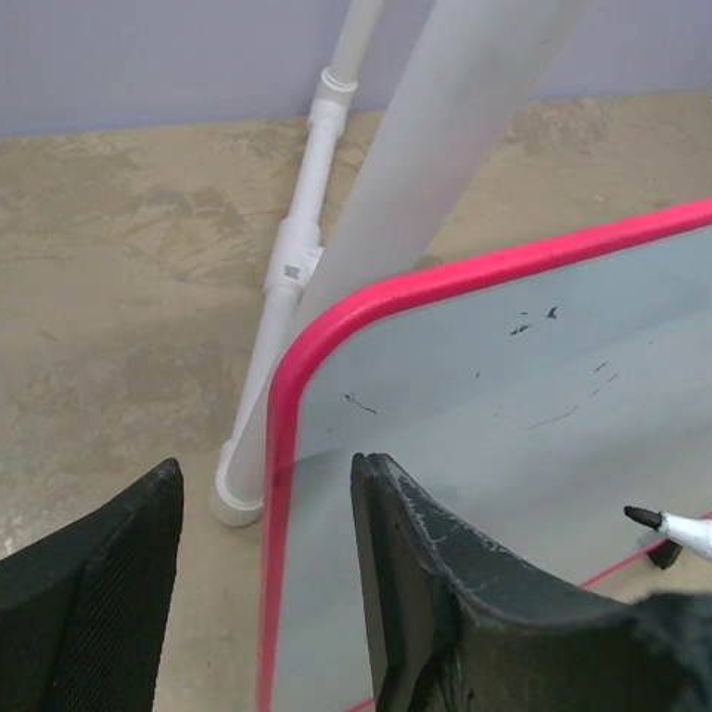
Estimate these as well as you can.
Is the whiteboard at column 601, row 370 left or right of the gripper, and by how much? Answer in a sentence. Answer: Measured left/right from the fingertips, the whiteboard at column 601, row 370 sits 9.9 centimetres to the right.
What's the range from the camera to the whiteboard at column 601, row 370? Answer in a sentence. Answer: From where the picture was taken, the whiteboard at column 601, row 370 is about 20.0 centimetres away.
